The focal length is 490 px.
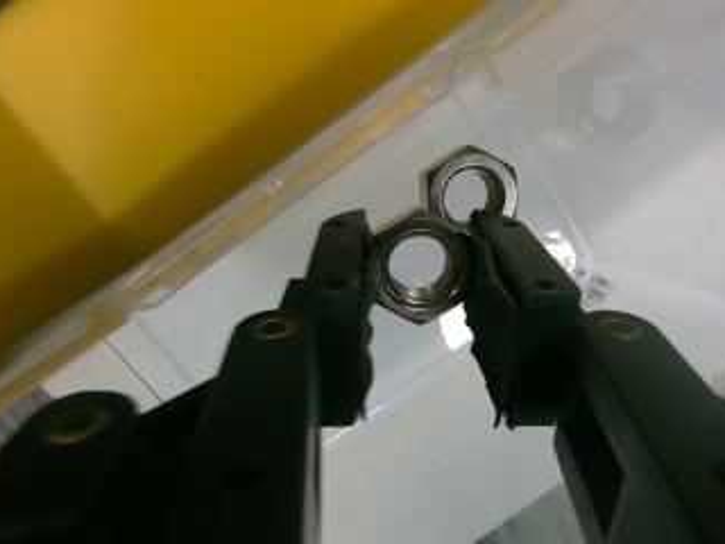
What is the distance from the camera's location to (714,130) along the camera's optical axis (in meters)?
0.340

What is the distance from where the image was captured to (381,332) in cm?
35.8

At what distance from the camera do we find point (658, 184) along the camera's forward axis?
346mm

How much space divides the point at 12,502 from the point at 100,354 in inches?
13.15

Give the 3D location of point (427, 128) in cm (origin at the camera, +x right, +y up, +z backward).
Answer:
(4.4, 9.7, -33.2)

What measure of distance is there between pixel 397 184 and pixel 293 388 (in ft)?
0.933

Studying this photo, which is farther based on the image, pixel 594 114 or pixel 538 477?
pixel 538 477

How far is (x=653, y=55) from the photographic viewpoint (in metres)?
0.328

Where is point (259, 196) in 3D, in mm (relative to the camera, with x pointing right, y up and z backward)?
(-70, 52, -341)

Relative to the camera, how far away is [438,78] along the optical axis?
1.070ft

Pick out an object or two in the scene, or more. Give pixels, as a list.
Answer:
- steel hex nut (422,273)

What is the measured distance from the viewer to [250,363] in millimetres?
71

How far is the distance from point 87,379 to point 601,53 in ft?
1.389

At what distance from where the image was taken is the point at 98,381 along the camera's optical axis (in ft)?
1.165

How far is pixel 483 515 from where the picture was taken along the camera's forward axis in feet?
1.293

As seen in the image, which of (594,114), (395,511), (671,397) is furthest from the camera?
(395,511)

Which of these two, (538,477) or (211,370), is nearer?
(211,370)

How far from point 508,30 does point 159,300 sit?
11.76 inches
